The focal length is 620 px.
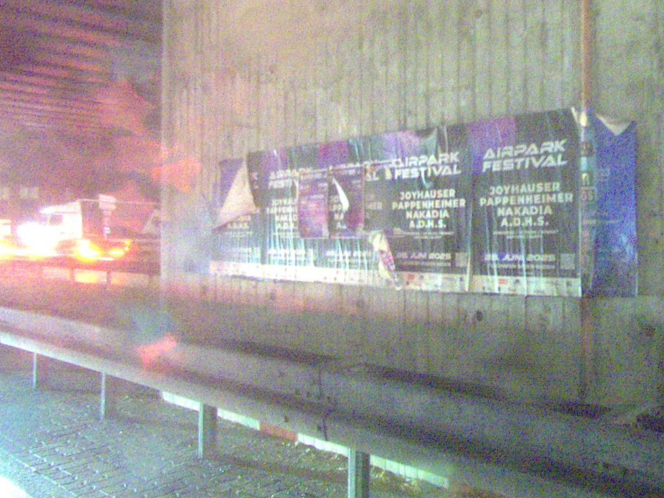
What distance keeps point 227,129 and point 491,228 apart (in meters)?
2.34

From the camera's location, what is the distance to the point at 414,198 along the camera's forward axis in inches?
131

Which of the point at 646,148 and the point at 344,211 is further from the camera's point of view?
the point at 344,211

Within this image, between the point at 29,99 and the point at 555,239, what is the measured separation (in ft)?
56.9

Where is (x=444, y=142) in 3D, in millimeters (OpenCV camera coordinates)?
(574, -530, 3112)

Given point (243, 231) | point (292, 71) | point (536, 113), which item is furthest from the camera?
point (243, 231)

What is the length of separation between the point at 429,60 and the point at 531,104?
27.0 inches

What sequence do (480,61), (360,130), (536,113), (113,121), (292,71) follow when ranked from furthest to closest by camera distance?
(113,121) → (292,71) → (360,130) → (480,61) → (536,113)

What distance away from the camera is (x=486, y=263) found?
2.97m

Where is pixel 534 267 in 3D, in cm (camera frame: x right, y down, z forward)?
(94, 9, 279)

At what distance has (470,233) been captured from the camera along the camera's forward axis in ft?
9.95

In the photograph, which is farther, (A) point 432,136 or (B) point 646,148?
(A) point 432,136

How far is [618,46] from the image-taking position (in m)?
2.52

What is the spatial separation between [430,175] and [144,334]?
677 centimetres

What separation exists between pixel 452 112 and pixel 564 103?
2.06 ft

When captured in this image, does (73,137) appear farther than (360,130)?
Yes

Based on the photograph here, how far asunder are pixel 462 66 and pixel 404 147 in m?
0.52

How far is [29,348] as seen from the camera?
26.5 feet

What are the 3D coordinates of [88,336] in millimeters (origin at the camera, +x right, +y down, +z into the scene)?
(-3281, 1151, 9063)

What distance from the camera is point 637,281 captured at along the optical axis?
2.47 m

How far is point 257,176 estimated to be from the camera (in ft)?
14.1

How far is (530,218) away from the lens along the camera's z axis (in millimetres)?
2791

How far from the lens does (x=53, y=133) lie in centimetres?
2240
